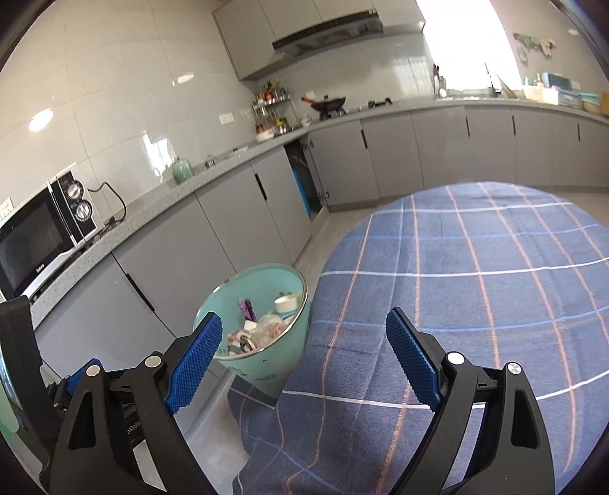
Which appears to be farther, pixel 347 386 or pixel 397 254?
pixel 397 254

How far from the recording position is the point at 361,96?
182.5 cm

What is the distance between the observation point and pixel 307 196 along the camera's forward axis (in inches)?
79.03

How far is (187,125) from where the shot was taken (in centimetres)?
135.3

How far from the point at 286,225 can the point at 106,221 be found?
104.3 cm

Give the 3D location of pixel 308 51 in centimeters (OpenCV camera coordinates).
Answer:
(7.7, -191.0, 165.8)

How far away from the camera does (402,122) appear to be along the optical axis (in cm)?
139.8

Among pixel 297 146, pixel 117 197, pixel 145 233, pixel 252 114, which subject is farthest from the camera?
pixel 252 114

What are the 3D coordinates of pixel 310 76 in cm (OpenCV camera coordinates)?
(9.8, -170.5, 185.5)

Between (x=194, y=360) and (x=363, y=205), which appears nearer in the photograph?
(x=194, y=360)

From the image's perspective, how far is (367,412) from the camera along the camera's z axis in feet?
0.532

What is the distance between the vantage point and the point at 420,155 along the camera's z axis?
1490mm

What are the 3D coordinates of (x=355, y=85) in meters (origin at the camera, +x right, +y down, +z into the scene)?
(0.512, -1.552, 1.773)

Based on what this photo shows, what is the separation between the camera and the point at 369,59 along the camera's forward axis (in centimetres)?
157.1

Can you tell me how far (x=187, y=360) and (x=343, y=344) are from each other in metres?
0.192

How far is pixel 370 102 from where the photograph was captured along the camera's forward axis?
5.182 feet

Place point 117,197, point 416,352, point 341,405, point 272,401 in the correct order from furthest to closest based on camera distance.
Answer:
point 117,197 → point 272,401 → point 341,405 → point 416,352

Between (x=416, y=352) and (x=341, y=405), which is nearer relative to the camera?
(x=416, y=352)

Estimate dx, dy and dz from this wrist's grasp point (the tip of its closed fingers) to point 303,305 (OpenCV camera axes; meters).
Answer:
(0.002, 0.044, 0.208)

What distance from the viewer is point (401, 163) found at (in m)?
1.587

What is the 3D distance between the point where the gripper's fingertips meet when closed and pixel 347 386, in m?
0.120

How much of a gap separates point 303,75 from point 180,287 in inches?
87.44

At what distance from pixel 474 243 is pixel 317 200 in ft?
5.915

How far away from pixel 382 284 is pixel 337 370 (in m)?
0.135

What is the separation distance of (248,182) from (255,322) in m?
0.819

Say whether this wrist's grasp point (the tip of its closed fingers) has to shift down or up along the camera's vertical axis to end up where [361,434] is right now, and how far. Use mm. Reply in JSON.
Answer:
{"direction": "down", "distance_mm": 120}

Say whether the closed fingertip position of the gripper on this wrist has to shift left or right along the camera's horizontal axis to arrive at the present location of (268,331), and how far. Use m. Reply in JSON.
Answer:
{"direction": "left", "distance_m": 0.057}
